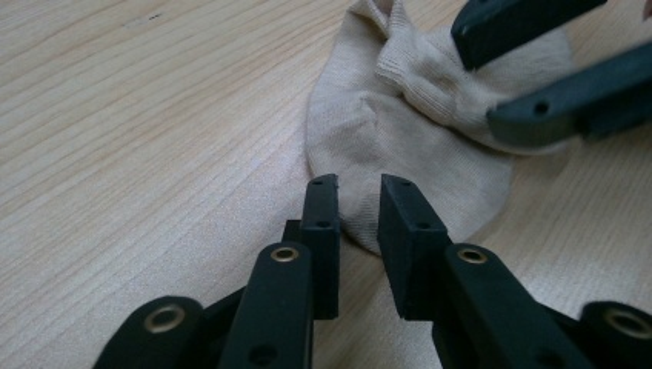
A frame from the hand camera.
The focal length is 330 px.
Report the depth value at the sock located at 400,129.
12.8 cm
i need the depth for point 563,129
9.0 cm
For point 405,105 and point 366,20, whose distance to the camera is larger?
point 366,20
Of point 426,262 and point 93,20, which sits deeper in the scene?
point 93,20
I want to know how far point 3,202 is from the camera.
11.0 cm
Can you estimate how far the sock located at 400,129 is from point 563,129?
5.3 cm
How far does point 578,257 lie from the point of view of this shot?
12.6 cm
